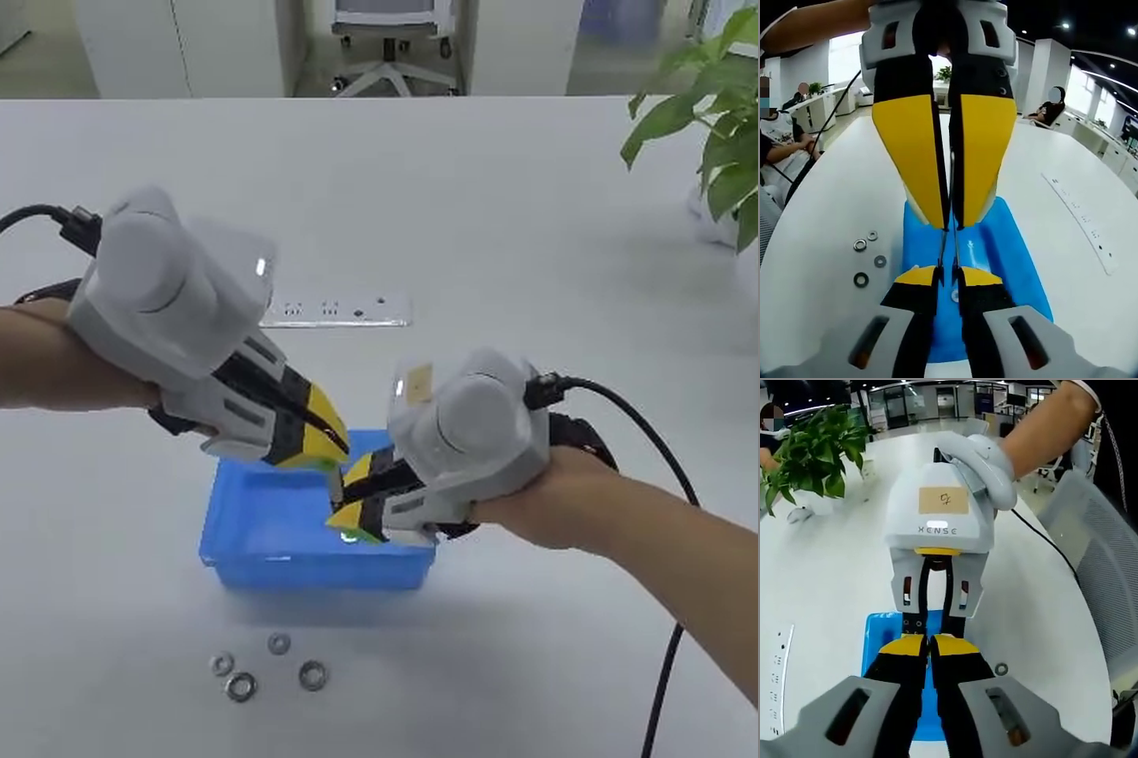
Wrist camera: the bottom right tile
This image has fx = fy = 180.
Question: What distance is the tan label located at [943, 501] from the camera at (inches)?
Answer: 3.6 inches, roughly.

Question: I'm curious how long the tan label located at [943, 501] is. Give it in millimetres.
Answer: I make the tan label located at [943, 501] about 25 millimetres.

